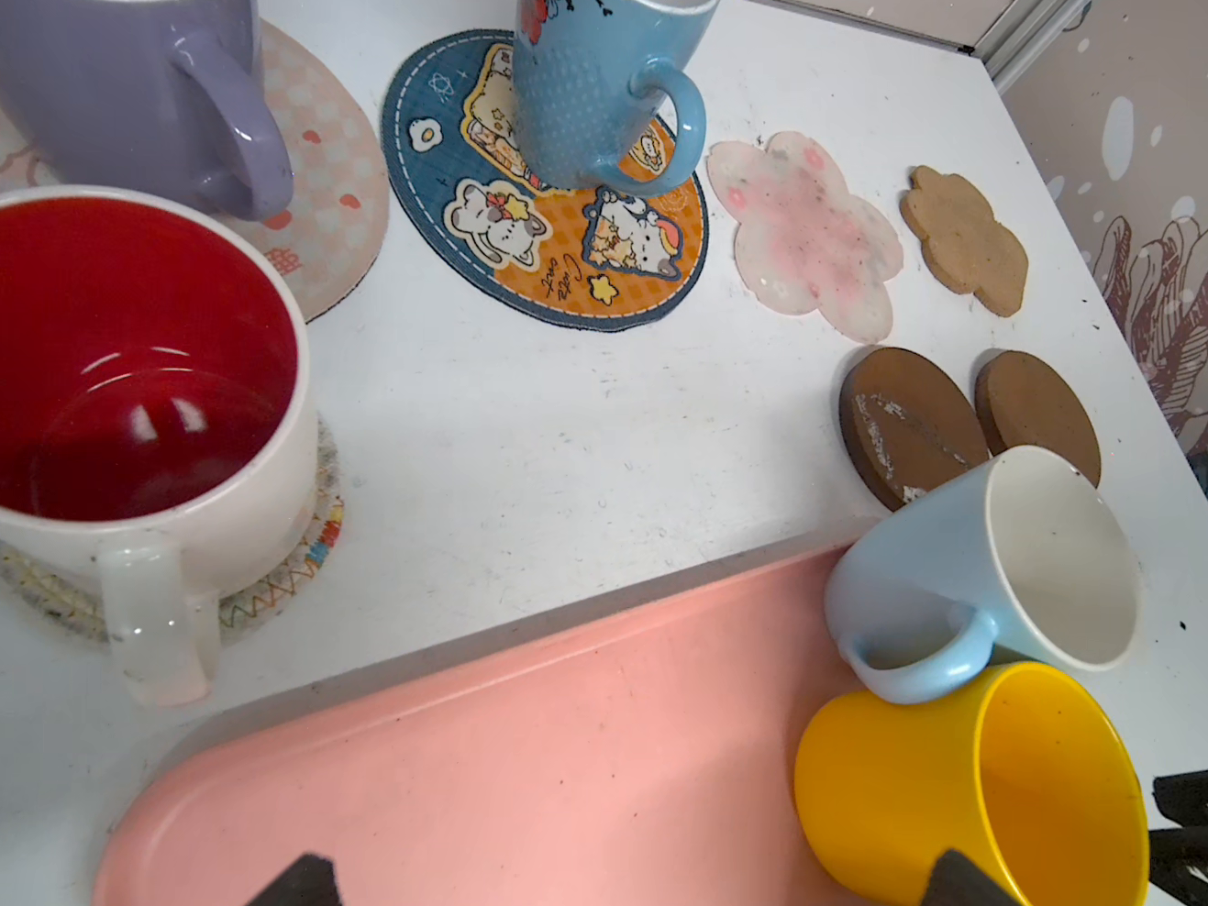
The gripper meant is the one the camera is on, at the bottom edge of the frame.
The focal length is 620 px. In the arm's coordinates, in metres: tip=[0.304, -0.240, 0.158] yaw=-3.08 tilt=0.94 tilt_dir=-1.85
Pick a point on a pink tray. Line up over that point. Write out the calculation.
Pink tray: at (590, 900)
Where the gripper would land: (459, 837)
Error right in the image ≈ 0.049 m
Error up in the image ≈ -0.021 m
Image right, in the arm's axes = (cos(yaw), sin(yaw)) = (cos(-3.08), sin(-3.08)) = (-0.998, -0.062)
Image up, in the arm's axes = (-sin(yaw), cos(yaw)) = (0.062, -0.998)
Move = error right × image right + error up × image up = 0.049 × (-0.998, -0.062) + (-0.021) × (0.062, -0.998) = (-0.050, 0.018) m
New position = tip + move = (0.304, -0.240) + (-0.050, 0.018) = (0.254, -0.222) m
Length of the move = √((-0.050)² + 0.018²) = 0.053 m
Already lined up (within 0.02 m)? 0.053 ≥ 0.02, so no
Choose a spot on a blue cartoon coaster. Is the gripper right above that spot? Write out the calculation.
Blue cartoon coaster: at (590, 259)
Where the gripper would land: (459, 837)
Error right in the image ≈ 0.040 m
Error up in the image ≈ 0.255 m
Image right, in the arm's axes = (cos(yaw), sin(yaw)) = (cos(-3.08), sin(-3.08)) = (-0.998, -0.062)
Image up, in the arm's axes = (-sin(yaw), cos(yaw)) = (0.062, -0.998)
Move = error right × image right + error up × image up = 0.040 × (-0.998, -0.062) + 0.255 × (0.062, -0.998) = (-0.024, -0.257) m
New position = tip + move = (0.304, -0.240) + (-0.024, -0.257) = (0.280, -0.497) m
Length of the move = √((-0.024)² + (-0.257)²) = 0.258 m
Lined up (within 0.02 m)? 0.258 ≥ 0.02, so no
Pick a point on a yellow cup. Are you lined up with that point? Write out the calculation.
Yellow cup: at (938, 778)
Where the gripper would land: (459, 837)
Error right in the image ≈ 0.146 m
Error up in the image ≈ 0.016 m
Image right, in the arm's axes = (cos(yaw), sin(yaw)) = (cos(-3.08), sin(-3.08)) = (-0.998, -0.062)
Image up, in the arm's axes = (-sin(yaw), cos(yaw)) = (0.062, -0.998)
Move = error right × image right + error up × image up = 0.146 × (-0.998, -0.062) + 0.016 × (0.062, -0.998) = (-0.145, -0.025) m
New position = tip + move = (0.304, -0.240) + (-0.145, -0.025) = (0.159, -0.265) m
Length of the move = √((-0.145)² + (-0.025)²) = 0.147 m
Lined up (within 0.02 m)? 0.147 ≥ 0.02, so no
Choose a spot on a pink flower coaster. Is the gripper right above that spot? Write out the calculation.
Pink flower coaster: at (816, 248)
Where the gripper would land: (459, 837)
Error right in the image ≈ 0.193 m
Error up in the image ≈ 0.320 m
Image right, in the arm's axes = (cos(yaw), sin(yaw)) = (cos(-3.08), sin(-3.08)) = (-0.998, -0.062)
Image up, in the arm's axes = (-sin(yaw), cos(yaw)) = (0.062, -0.998)
Move = error right × image right + error up × image up = 0.193 × (-0.998, -0.062) + 0.320 × (0.062, -0.998) = (-0.173, -0.331) m
New position = tip + move = (0.304, -0.240) + (-0.173, -0.331) = (0.131, -0.571) m
Length of the move = √((-0.173)² + (-0.331)²) = 0.373 m
Lined up (within 0.02 m)? 0.373 ≥ 0.02, so no
